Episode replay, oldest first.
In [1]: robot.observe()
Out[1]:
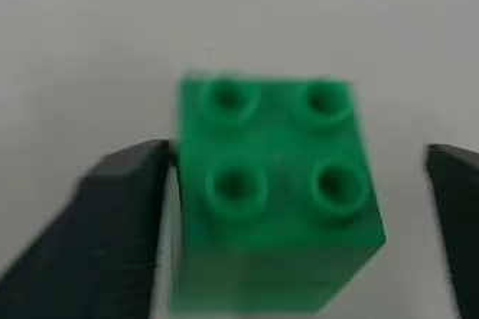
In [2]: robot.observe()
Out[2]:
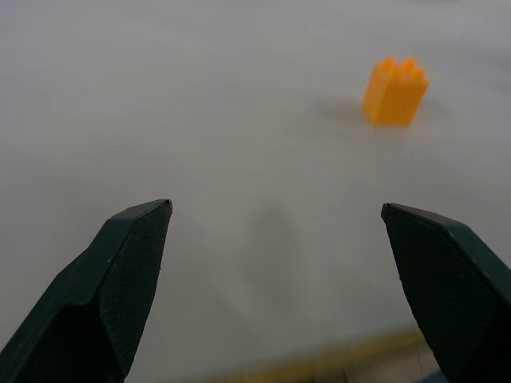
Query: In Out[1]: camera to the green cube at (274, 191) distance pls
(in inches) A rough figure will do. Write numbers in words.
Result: four inches
